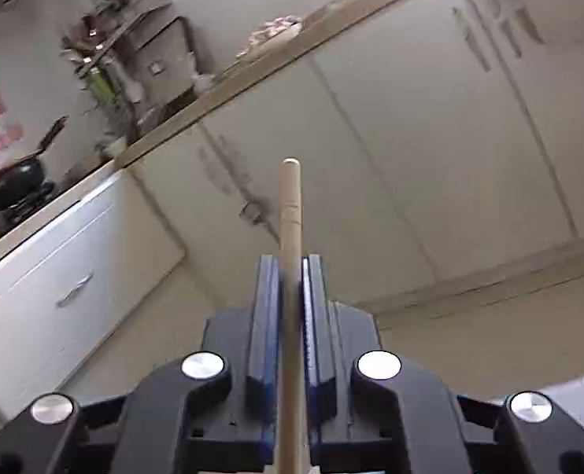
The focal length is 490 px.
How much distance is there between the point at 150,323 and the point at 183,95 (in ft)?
2.647

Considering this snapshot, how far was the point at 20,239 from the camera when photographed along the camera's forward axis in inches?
43.62

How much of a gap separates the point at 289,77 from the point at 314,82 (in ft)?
0.205

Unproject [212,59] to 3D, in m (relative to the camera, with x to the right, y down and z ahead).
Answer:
(-0.301, -0.657, 1.704)

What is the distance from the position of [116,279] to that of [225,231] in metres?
0.349

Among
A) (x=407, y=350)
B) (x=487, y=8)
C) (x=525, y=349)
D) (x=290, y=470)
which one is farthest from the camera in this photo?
(x=407, y=350)

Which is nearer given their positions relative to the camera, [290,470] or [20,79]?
[290,470]

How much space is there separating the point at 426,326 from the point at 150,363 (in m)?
0.779

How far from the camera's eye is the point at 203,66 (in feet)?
5.660

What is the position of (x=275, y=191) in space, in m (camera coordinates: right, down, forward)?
(-0.044, -0.118, 1.259)

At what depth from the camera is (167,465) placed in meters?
0.065

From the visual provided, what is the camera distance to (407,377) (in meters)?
0.083

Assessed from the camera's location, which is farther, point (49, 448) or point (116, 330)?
point (116, 330)

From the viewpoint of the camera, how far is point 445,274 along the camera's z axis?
1206mm

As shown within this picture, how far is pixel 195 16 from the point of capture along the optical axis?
5.376 ft

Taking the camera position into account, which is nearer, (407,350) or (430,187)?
(430,187)

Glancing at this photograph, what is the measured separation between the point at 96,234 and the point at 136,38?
2.796ft

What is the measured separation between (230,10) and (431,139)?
979 millimetres

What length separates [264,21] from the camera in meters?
1.559

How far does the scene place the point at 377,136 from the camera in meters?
1.055

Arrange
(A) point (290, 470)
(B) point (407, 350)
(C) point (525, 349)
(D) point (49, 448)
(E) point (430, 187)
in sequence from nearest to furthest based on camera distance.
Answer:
1. (D) point (49, 448)
2. (A) point (290, 470)
3. (C) point (525, 349)
4. (E) point (430, 187)
5. (B) point (407, 350)

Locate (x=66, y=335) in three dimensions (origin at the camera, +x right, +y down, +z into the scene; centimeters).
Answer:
(-57.5, 27.2, 114.3)

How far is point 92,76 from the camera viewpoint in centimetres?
179.1
